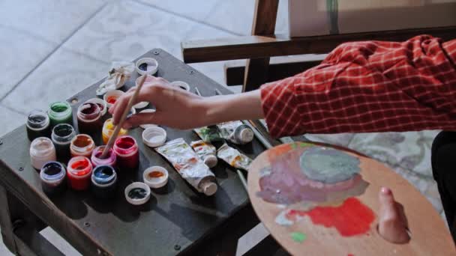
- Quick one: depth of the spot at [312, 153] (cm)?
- 133 cm.
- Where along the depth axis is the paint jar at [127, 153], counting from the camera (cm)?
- 143 cm.
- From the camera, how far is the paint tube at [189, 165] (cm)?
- 143 cm.
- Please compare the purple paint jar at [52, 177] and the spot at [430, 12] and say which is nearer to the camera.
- The purple paint jar at [52, 177].
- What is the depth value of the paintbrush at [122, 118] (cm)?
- 130 cm.
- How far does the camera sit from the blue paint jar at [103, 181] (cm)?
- 138 cm.
